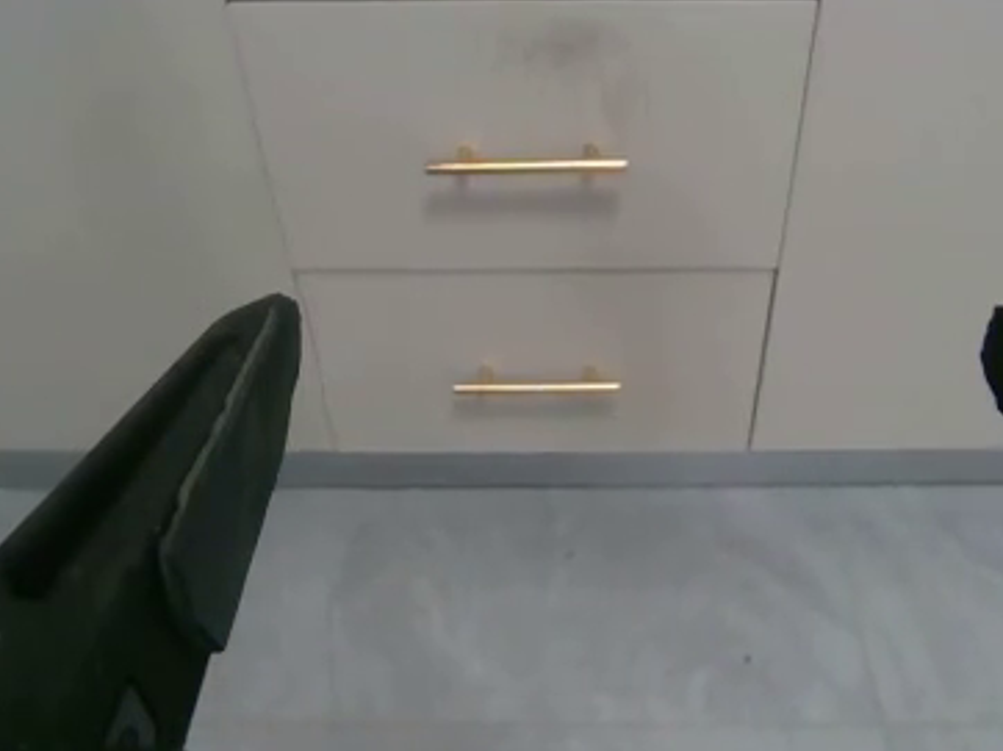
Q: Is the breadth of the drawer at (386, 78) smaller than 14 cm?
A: no
